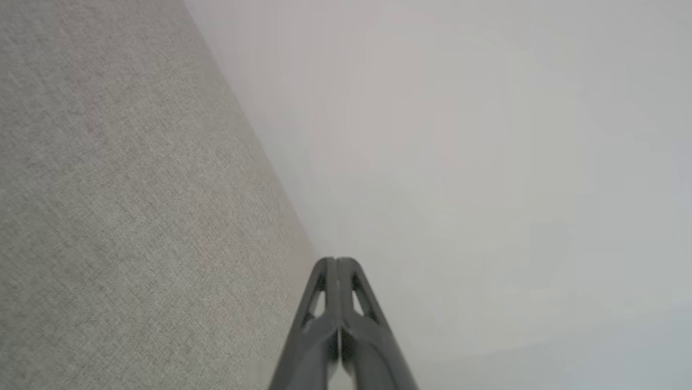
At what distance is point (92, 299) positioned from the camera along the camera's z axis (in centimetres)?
16.4

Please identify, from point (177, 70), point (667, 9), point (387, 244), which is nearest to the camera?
point (177, 70)

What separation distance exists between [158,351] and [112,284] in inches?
1.70

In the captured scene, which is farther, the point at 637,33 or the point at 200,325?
the point at 637,33

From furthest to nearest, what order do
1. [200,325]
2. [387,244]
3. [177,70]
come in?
[387,244]
[177,70]
[200,325]

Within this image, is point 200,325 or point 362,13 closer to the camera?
point 200,325

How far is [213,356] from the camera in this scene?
8.66 inches

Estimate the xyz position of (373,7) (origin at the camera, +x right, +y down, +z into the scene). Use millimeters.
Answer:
(36, -249, 493)

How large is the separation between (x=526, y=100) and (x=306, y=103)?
1.037 feet

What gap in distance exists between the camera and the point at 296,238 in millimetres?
409

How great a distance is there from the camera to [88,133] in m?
0.195

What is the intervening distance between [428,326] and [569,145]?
17.92 inches

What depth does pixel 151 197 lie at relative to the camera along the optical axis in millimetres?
221

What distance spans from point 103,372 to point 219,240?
0.121 metres

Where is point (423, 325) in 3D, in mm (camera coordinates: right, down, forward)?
(167, 277, 778)

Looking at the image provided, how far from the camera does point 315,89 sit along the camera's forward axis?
56.1 cm

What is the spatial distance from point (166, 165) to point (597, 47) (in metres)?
0.512

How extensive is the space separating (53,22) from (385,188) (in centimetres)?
48.6

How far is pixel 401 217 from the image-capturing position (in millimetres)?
650

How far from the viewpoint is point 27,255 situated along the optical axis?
0.146m

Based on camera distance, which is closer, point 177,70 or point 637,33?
point 177,70

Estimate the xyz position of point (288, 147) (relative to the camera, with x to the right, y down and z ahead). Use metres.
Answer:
(-0.096, -0.081, 0.618)

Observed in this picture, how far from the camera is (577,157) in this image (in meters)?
0.533
